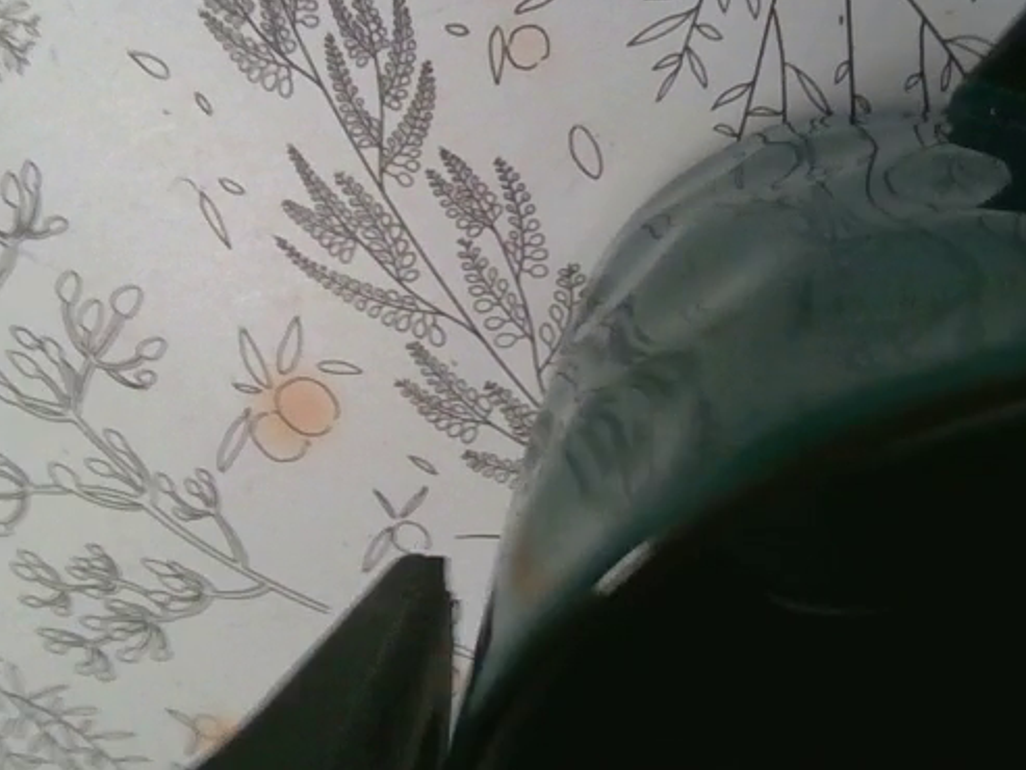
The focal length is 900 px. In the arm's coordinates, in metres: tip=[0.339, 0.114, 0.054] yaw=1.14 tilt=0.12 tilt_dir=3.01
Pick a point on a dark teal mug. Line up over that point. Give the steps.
Dark teal mug: pixel (975, 502)
Going straight down, the gripper lands at: (585, 400)
Offset right in the picture ≈ 0.058 m
Offset up in the picture ≈ -0.013 m
Picture right, in the arm's axes = (cos(yaw), sin(yaw)) = (cos(1.14), sin(1.14)) = (0.418, 0.909)
Picture up, in the arm's axes = (-sin(yaw), cos(yaw)) = (-0.909, 0.418)
Move = offset right × picture right + offset up × picture up = 0.058 × (0.418, 0.909) + (-0.013) × (-0.909, 0.418) = (0.036, 0.047) m
New position = tip + move = (0.339, 0.114) + (0.036, 0.047) = (0.375, 0.161) m
Length of the move = √(0.036² + 0.047²) = 0.059 m
Lined up before the move (within 0.02 m)? 0.059 ≥ 0.02, so no
